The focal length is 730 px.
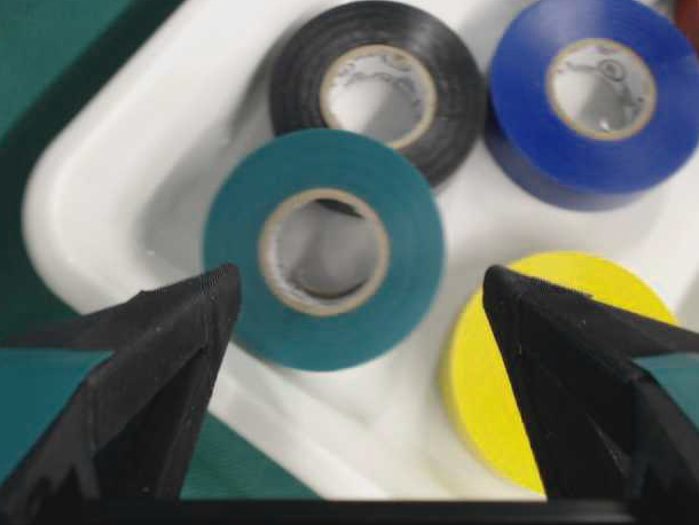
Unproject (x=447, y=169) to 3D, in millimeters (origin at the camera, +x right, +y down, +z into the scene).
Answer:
(31, -30, 233)

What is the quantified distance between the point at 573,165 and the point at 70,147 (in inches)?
6.05

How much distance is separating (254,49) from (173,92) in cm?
3.8

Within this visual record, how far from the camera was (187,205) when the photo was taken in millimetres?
241

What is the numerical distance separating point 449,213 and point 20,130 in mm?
148

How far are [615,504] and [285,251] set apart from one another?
0.162 m

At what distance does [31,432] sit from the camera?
0.091 meters

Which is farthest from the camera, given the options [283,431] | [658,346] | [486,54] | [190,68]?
[486,54]

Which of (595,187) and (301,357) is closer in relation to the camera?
(301,357)

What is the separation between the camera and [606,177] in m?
0.237

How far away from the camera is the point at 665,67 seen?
24.7cm

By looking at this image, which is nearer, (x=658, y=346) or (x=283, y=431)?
(x=658, y=346)

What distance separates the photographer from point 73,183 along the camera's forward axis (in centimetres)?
20.0

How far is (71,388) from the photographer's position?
0.095 metres

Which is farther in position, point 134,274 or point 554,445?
point 134,274

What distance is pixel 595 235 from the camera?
25.2 cm

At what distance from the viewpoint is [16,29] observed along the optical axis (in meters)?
0.251

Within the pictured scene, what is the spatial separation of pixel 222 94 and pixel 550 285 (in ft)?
0.470

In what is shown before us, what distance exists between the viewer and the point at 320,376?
23.1 centimetres

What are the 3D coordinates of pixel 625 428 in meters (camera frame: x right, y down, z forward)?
(0.035, 0.021, 0.092)

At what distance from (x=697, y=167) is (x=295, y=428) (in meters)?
0.173

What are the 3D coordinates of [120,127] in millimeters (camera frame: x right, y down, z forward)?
(-65, -39, 208)

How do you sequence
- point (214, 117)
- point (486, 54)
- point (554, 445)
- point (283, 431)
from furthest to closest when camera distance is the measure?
point (486, 54)
point (214, 117)
point (283, 431)
point (554, 445)
